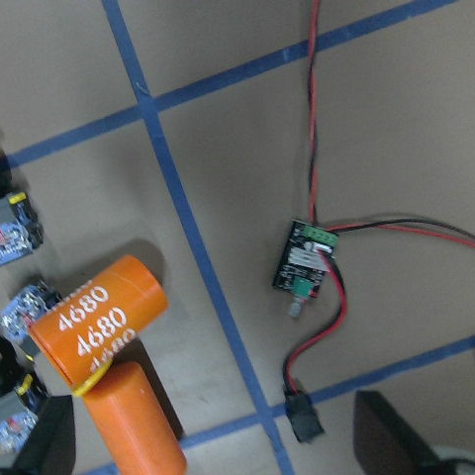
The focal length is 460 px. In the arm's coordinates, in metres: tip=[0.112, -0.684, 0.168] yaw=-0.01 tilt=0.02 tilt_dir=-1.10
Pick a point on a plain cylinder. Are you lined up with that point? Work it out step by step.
Plain cylinder: at (137, 426)
Where the gripper would land: (191, 287)
Offset right in the image: about -0.040 m
Offset up in the image: about -0.086 m
Image right, in the arm's axes = (cos(yaw), sin(yaw)) = (cos(-0.01), sin(-0.01)) = (1.000, -0.010)
Image up, in the arm's axes = (-sin(yaw), cos(yaw)) = (0.010, 1.000)
Move = offset right * image right + offset up * image up = -0.040 * (1.000, -0.010) + (-0.086) * (0.010, 1.000) = (-0.041, -0.086) m
Target = tip + move = (0.112, -0.684) + (-0.041, -0.086) = (0.071, -0.770) m
Distance to move = sqrt((-0.041)^2 + (-0.086)^2) = 0.095 m
Lined up (within 0.02 m)? 0.095 >= 0.02, so no
